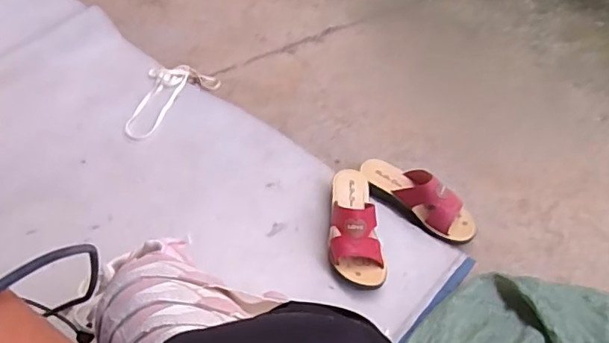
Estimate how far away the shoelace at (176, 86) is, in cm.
114.2
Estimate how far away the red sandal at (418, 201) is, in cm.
97.1
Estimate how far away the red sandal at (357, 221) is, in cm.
91.3
